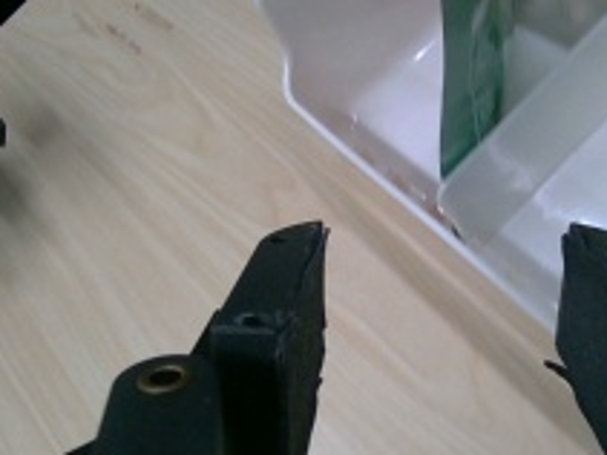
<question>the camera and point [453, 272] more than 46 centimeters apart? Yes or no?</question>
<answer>no</answer>
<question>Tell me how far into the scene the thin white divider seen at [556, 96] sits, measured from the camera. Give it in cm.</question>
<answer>22.6</answer>
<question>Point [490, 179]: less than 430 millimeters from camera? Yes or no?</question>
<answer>yes</answer>
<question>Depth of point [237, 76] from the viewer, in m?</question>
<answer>0.385</answer>
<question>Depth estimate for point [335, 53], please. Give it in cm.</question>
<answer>30.2</answer>
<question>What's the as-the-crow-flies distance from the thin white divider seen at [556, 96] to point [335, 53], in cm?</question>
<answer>11.5</answer>
